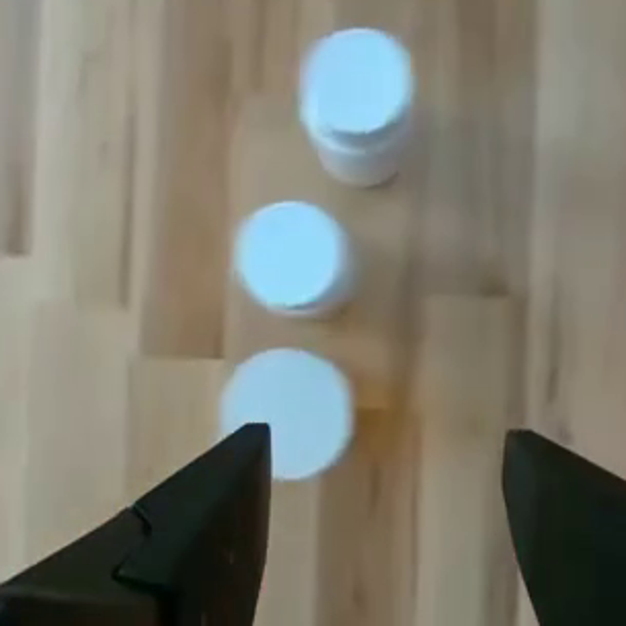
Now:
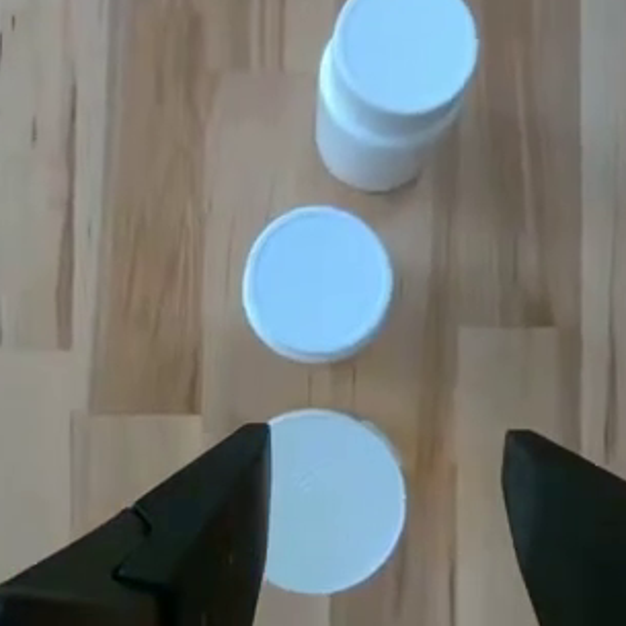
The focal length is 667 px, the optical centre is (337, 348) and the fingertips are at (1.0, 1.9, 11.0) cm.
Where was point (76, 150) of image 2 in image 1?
[135, 158]
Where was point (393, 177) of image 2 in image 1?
[369, 176]
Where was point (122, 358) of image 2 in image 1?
[165, 312]
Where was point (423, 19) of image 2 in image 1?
[366, 64]
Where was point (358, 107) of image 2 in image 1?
[326, 127]
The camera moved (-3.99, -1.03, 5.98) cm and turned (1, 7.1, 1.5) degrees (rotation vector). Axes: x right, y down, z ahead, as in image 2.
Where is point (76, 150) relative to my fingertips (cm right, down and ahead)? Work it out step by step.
Match in image 1: (135, 158)
Lens distortion: small
With the camera's turn undone = (135, 158) rotated by (-1, -7.1, -1.5) degrees = (37, 169)
Parallax in x = 37 − 76 = -39 px
Pixels from centre = 37 − 337 = -300 px
Depth = (focal length × move right − pixels from centre × move ahead) ÷ parallax = (667 × (-3.99) − (-300) × 5.98) ÷ (-39) = (-2661.33 − (-1794)) ÷ (-39) = -867.33 ÷ (-39) = 22.2 cm
Right of the camera = (x − centre x) × depth ÷ focal length = (76 − 337) × 22.2 ÷ 667 = -8.7 cm
Down from the camera = (y − centre y) × depth ÷ focal length = (150 − 348) × 22.2 ÷ 667 = -6.6 cm
From the fingertips = (right, down, depth) − fingertips = (-8.7, -6.6, 22.2) − (1.0, 1.9, 11.0) = (-9.7, -8.5, 11.2) cm
Between the fingers? no
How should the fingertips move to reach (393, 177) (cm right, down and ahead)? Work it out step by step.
Match in image 1: (369, 176)
Lens distortion: small
With the camera's turn undone = (369, 176) rotated by (-1, -7.1, -1.5) degrees = (282, 188)
Parallax in x = 282 − 393 = -111 px
Pixels from centre = 282 − 337 = -55 px
Depth = (focal length × move right − pixels from centre × move ahead) ÷ parallax = (667 × (-3.99) − (-55) × 5.98) ÷ (-111) = (-2661.33 − (-328.9)) ÷ (-111) = -2332.43 ÷ (-111) = 21.0 cm
Right of the camera = (x − centre x) × depth ÷ focal length = (393 − 337) × 21.0 ÷ 667 = 1.8 cm
Down from the camera = (y − centre y) × depth ÷ focal length = (177 − 348) × 21.0 ÷ 667 = -5.4 cm
From the fingertips = (right, down, depth) − fingertips = (1.8, -5.4, 21.0) − (1.0, 1.9, 11.0) = (0.8, -7.3, 10.0) cm
Between the fingers? no
